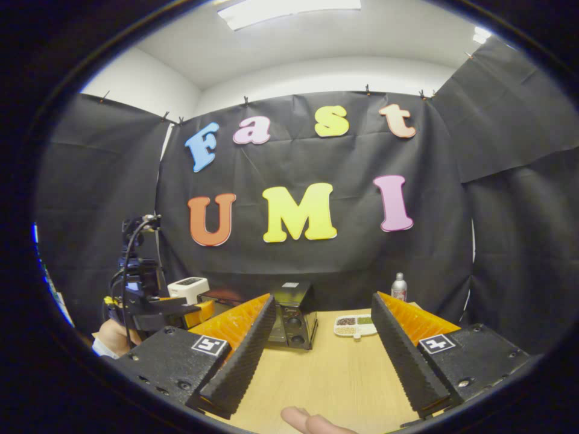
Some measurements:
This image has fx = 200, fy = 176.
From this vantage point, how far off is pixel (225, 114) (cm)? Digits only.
110.5
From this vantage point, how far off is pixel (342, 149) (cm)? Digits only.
91.1
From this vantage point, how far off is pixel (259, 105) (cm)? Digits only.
107.4
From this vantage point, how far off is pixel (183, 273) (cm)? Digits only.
102.3
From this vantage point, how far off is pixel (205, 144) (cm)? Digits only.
108.1
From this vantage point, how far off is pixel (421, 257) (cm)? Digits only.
73.3
